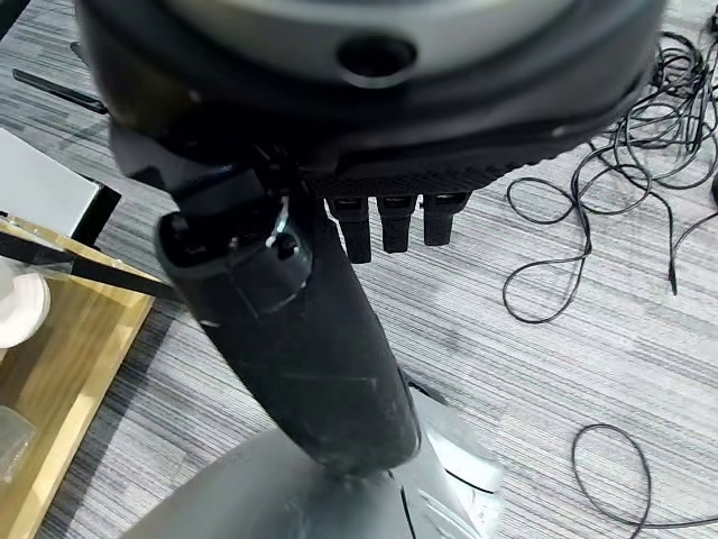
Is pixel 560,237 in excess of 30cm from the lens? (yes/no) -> yes
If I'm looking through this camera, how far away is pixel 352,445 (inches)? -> 4.1in
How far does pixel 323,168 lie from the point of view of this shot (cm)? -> 6.1cm
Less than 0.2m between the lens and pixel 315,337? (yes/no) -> yes
